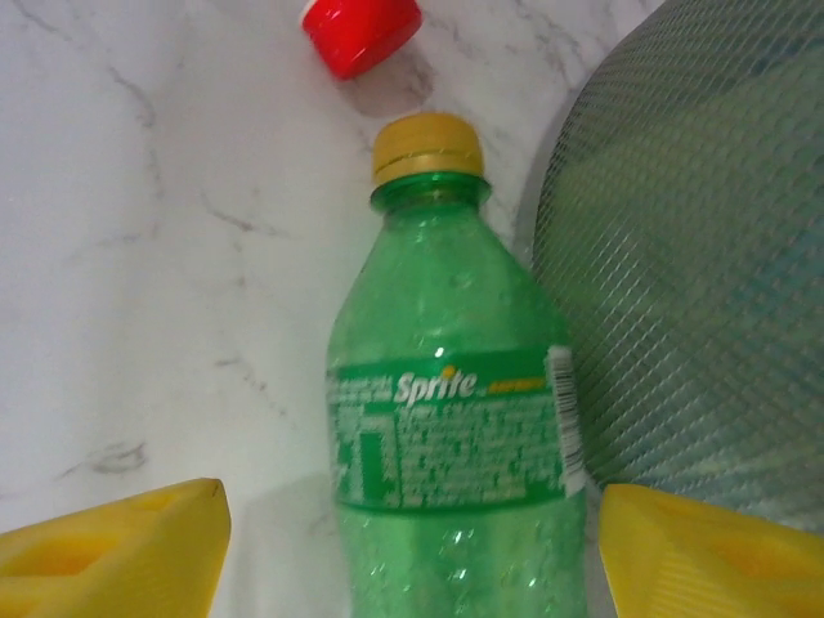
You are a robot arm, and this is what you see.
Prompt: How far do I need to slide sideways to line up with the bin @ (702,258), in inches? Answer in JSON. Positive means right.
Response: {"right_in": 2.2}

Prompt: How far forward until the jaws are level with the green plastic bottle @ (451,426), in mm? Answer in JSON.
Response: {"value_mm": 12}

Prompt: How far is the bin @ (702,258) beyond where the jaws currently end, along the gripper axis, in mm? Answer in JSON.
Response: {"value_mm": 24}

